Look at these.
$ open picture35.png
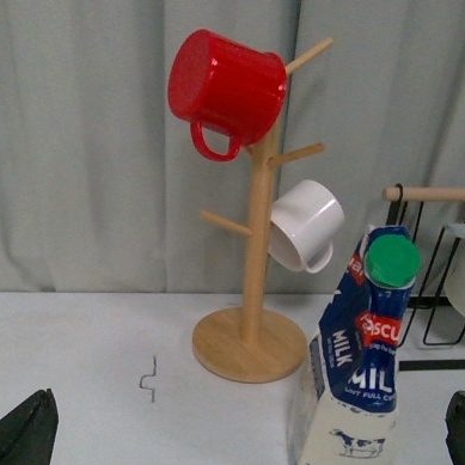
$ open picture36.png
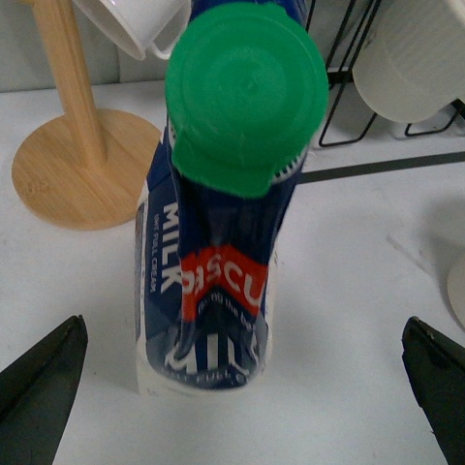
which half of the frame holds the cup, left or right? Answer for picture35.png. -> right
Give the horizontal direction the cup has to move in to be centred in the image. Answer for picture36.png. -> right
